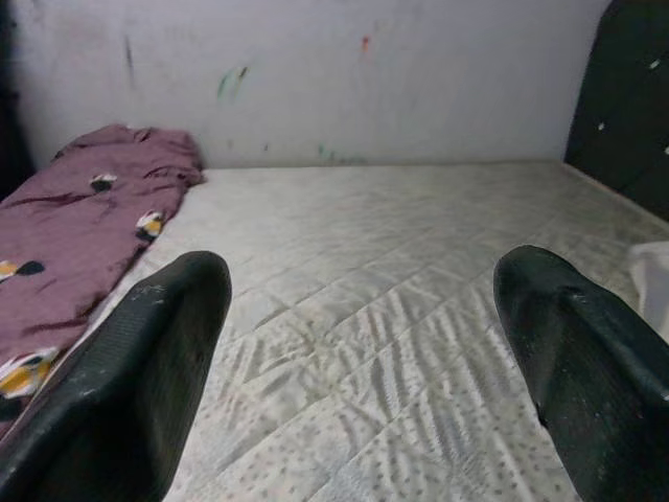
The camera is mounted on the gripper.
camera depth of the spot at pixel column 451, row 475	481 millimeters
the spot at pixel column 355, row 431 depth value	533 millimeters
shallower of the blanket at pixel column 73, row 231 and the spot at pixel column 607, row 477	the spot at pixel column 607, row 477
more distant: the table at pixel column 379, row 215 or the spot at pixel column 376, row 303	not in view
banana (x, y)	no banana in view
